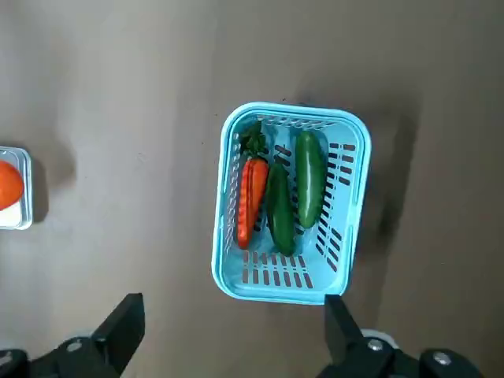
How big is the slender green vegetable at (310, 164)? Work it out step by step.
Physical size ≈ 16.0 cm
Opposite edges: (309, 131), (314, 224)
Size in pixels = √((314 - 309)² + (224 - 131)²) = 93 px
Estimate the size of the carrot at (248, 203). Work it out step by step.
Physical size ≈ 16.4 cm
Opposite edges: (241, 247), (257, 158)
Size in pixels = √((257 - 241)² + (247 - 158)²) = 90 px
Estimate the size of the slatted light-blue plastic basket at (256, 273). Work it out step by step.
Physical size ≈ 26.7 cm
Opposite edges: (280, 301), (299, 106)
Size in pixels = √((299 - 280)² + (301 - 106)²) = 196 px
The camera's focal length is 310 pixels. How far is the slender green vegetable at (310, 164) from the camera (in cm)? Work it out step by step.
Depth = focal length · physical size / size in pixels = 310 · 16.0 / 93 = 53.3 cm
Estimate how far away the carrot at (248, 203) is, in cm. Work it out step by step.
Depth = focal length · physical size / size in pixels = 310 · 16.4 / 90 = 56.5 cm
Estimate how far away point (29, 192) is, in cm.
54.5
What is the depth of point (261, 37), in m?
0.516
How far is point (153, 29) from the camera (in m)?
0.510
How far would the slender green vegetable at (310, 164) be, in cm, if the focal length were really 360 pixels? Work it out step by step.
Depth = focal length · physical size / size in pixels = 360 · 16.0 / 93 = 61.9 cm
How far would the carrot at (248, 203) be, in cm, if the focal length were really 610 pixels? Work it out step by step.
Depth = focal length · physical size / size in pixels = 610 · 16.4 / 90 = 111.2 cm
